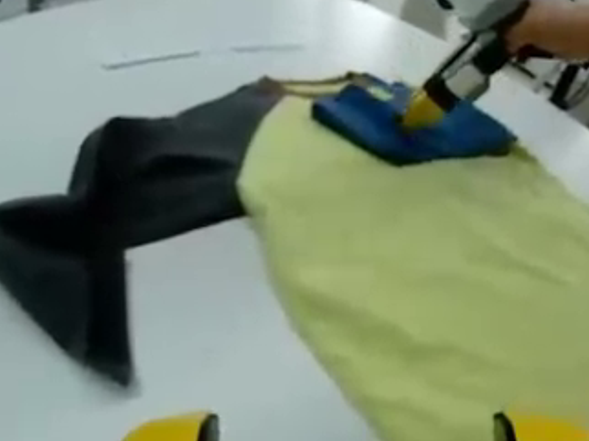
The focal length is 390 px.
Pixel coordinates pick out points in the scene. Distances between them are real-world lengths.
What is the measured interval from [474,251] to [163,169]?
0.756 ft

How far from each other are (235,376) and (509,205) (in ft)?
0.89

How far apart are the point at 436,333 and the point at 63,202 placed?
0.745 feet

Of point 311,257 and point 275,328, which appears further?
point 311,257

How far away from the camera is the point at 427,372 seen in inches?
7.10

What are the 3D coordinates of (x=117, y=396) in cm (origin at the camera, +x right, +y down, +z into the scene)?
(-8.6, 7.9, 15.6)

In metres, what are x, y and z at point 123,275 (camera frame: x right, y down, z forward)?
(-0.098, 0.029, 0.204)

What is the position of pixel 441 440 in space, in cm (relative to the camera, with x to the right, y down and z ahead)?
(6.7, 10.4, 15.3)

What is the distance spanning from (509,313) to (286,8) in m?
0.79

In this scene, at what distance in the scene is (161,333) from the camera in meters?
0.18

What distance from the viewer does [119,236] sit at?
22.3 cm

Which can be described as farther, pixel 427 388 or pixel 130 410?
pixel 427 388

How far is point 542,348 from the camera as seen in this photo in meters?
0.20

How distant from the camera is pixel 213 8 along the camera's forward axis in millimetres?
704

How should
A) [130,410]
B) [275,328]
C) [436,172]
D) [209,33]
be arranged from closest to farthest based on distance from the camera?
[130,410] → [275,328] → [436,172] → [209,33]

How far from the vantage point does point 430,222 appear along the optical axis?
0.890 feet

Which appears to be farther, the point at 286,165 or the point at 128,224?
the point at 286,165

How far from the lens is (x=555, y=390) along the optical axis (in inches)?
6.86

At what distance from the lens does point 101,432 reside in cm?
14.1

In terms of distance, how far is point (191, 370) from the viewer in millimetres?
172

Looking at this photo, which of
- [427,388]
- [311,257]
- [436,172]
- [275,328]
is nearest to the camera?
[427,388]

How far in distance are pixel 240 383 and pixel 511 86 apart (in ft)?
2.37

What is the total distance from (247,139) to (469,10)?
22.2cm
